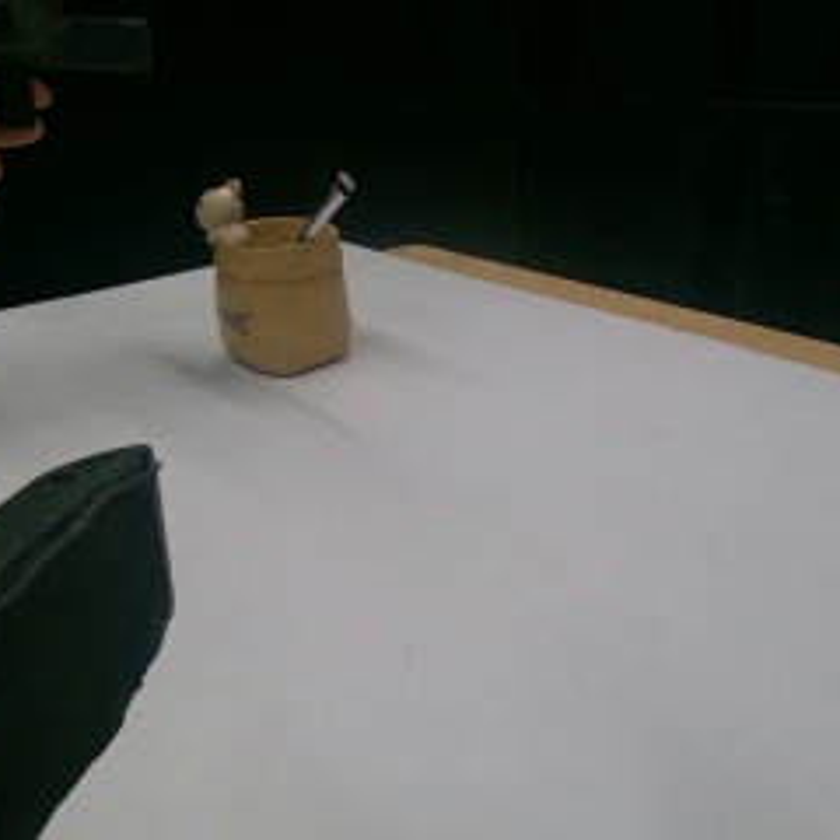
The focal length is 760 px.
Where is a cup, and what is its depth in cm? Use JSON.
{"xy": [281, 274], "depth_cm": 42.0}
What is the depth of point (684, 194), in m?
1.560
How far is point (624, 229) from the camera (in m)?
1.579
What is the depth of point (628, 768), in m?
0.201
